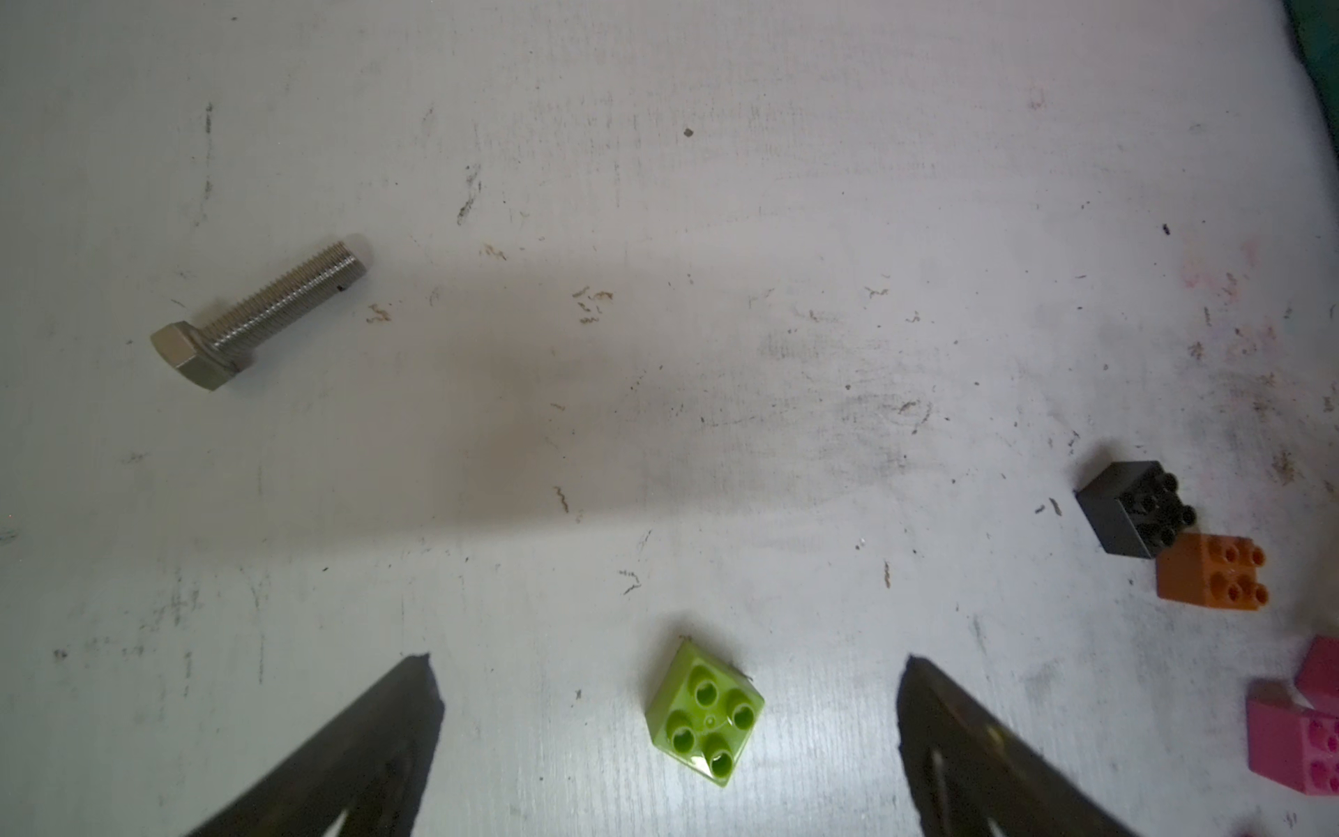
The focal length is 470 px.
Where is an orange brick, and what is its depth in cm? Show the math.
Pixel: (1206, 565)
Edge pixels: (1209, 607), (1216, 535)
Apparent size = sqrt((1216 - 1209)**2 + (607 - 535)**2) = 72 px
Actual size ~ 3.2 cm
Distance from the camera = focal length * actual size / apparent size = 470 * 3.2 / 72 = 20.9 cm
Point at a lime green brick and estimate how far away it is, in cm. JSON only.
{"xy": [704, 710], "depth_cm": 16.7}
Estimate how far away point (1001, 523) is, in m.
0.221
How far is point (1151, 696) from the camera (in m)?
0.225
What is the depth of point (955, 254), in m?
0.234
